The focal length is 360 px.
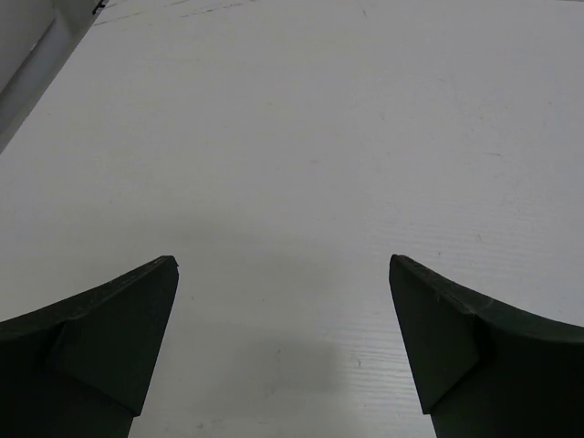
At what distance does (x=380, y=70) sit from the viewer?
1.117 ft

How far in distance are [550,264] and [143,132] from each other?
0.317 meters

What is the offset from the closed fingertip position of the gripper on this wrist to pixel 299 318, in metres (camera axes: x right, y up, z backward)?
(0.009, -0.040, -0.064)

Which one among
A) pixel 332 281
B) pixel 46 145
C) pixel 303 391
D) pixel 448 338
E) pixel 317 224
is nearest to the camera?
pixel 448 338

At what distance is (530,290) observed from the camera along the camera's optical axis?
8.90 inches

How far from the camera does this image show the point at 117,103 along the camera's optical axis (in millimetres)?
310

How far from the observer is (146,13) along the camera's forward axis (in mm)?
387

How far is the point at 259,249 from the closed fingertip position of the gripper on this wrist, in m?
0.090

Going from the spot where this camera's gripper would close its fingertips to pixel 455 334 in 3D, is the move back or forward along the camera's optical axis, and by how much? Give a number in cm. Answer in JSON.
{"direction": "back", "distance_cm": 6.1}

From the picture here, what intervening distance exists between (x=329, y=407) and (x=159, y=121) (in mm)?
251

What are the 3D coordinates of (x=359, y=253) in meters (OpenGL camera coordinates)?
(0.043, -0.019, -0.237)

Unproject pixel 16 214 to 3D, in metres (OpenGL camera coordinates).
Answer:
(-0.195, 0.007, -0.248)

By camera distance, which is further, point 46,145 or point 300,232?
point 46,145

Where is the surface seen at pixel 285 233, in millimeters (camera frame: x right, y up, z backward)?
(-6, -6, -244)

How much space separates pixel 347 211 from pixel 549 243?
141 mm

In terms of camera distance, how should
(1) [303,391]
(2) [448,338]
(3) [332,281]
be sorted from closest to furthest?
1. (2) [448,338]
2. (1) [303,391]
3. (3) [332,281]

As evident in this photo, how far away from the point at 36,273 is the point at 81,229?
38 mm

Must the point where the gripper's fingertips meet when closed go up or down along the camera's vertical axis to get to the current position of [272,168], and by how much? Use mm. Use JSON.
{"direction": "up", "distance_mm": 59}

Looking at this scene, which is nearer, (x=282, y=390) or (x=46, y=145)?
(x=282, y=390)

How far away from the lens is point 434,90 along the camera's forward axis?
0.327 m

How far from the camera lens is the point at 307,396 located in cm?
19.1

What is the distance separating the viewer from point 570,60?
0.356m

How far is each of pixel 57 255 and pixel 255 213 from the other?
0.435 feet

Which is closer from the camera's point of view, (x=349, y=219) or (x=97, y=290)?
(x=97, y=290)

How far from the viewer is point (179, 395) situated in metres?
0.190

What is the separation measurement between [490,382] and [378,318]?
0.144 metres

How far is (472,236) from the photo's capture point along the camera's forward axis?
24.6 cm
